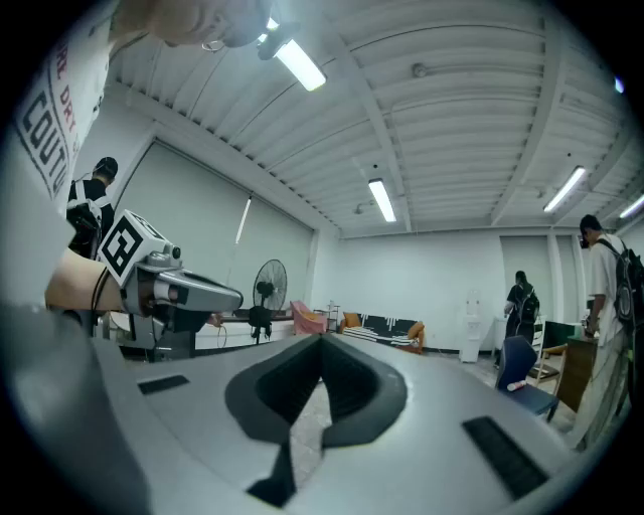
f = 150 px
the surface at x=413, y=326 depth estimate = 265 cm
camera proximity the surface at x=268, y=235 vs the surface at x=384, y=239 = the surface at x=268, y=235
measured depth of the surface at x=256, y=316 = 220 cm
the surface at x=357, y=170 / the surface at x=413, y=326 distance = 307 cm
closer one (the surface at x=385, y=215, the surface at x=357, y=170) = the surface at x=357, y=170
viewer distance to the surface at x=191, y=221 = 167 cm
